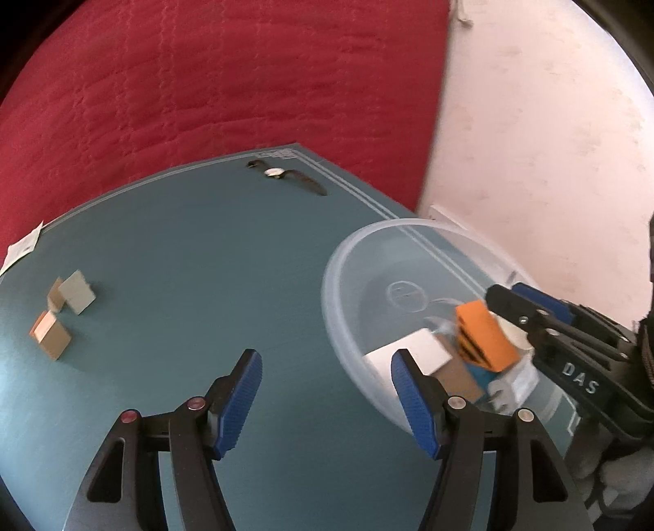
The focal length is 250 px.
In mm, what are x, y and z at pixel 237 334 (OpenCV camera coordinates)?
(-67, 34, 175)

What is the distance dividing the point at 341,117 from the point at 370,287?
0.530m

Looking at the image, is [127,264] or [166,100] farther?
[166,100]

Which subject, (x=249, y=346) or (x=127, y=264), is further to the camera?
(x=127, y=264)

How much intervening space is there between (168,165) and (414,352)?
21.75 inches

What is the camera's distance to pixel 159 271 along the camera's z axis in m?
0.212

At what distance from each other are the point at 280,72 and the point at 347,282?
1.682ft

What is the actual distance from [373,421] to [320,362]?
0.054 meters

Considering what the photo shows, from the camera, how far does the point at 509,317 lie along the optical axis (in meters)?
0.127

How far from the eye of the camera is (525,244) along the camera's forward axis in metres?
0.580

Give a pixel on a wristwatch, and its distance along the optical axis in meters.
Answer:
(281, 173), 0.365 meters

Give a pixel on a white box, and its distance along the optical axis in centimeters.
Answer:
(417, 347), 15.1 centimeters

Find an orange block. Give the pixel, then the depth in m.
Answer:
(484, 339), 0.152 m

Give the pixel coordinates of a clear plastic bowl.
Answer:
[368, 232]

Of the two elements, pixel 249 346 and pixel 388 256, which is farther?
pixel 388 256

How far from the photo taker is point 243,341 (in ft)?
0.562

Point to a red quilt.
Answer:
(229,82)

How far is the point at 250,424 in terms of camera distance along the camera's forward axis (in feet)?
0.430

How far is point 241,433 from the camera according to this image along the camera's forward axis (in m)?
0.127

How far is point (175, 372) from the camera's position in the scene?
5.76 inches

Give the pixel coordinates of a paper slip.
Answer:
(22, 246)

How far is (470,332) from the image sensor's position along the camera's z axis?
157mm

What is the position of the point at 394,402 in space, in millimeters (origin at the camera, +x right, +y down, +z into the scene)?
(33, 58, 116)
